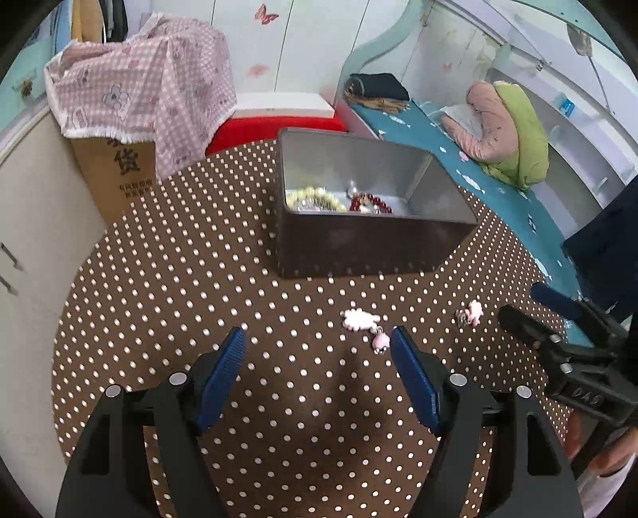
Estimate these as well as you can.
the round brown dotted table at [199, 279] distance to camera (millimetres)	164
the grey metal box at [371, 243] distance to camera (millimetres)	156
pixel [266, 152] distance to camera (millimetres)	259
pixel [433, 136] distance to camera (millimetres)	1125
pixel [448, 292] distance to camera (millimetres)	201
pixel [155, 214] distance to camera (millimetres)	186
